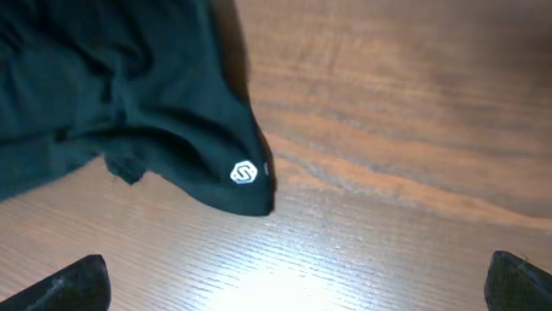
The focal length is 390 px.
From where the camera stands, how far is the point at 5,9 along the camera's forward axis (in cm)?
38.0

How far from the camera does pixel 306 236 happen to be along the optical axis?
28.7cm

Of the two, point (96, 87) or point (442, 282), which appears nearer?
point (442, 282)

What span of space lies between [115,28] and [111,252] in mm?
196

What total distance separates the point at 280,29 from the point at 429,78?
0.12 metres

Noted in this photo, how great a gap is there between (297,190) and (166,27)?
0.597ft

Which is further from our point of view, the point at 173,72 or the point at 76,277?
the point at 173,72

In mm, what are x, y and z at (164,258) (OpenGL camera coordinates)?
(-90, -83, -324)

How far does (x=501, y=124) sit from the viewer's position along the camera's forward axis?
250mm

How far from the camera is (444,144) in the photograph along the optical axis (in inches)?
10.25

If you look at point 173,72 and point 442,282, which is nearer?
point 442,282

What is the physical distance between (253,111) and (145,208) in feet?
0.40

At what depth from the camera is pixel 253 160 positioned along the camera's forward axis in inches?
11.59

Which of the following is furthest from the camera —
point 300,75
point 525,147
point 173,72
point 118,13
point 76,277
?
point 118,13

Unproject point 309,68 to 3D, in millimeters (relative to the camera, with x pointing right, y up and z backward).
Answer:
(26, 66, -296)

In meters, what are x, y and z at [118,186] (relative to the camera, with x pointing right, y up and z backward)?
(-0.135, -0.027, -0.344)

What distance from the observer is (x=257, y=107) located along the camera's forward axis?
0.31m

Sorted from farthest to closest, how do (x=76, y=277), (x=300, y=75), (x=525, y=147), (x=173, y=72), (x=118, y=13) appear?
(x=118, y=13) > (x=173, y=72) > (x=300, y=75) > (x=525, y=147) > (x=76, y=277)

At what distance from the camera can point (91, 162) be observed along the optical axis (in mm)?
356

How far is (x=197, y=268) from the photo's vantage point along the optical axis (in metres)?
0.31

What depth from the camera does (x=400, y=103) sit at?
272mm

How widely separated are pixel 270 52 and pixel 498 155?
0.589 feet
